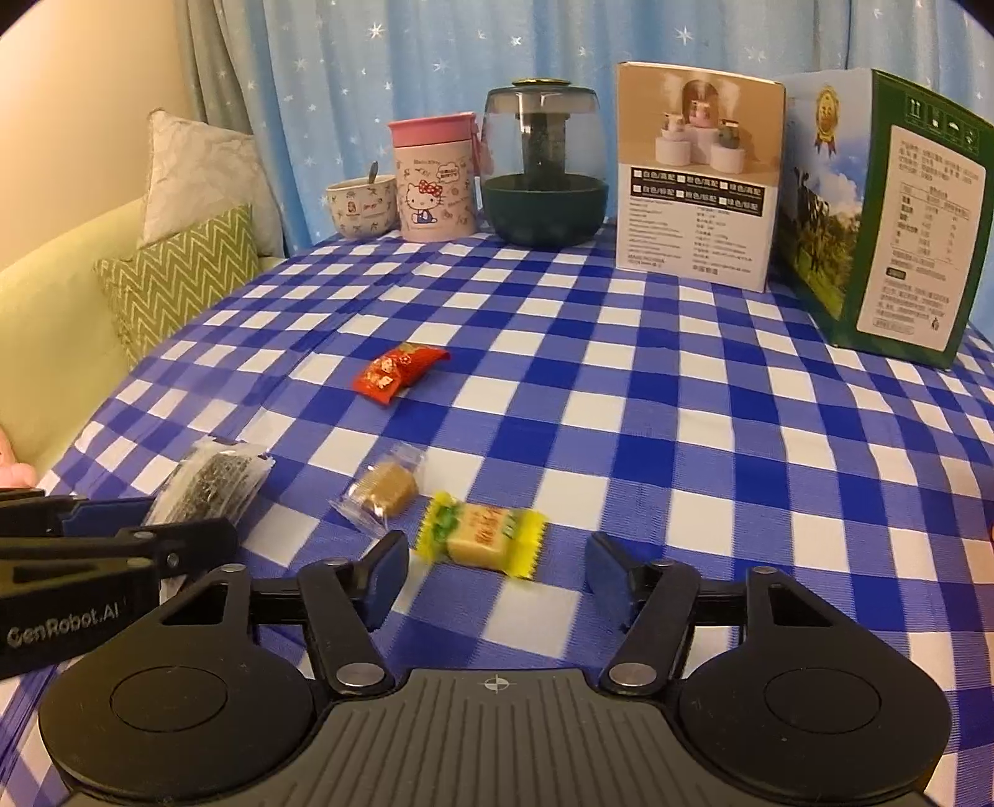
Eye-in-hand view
Before I pick it up, is the red wrapper wider than 0.01 meters? -> Yes.
What's the physical length of the red wrapper? -> 0.044 meters.
I'd like the distance from the camera to the red wrapper. -> 0.236 meters.
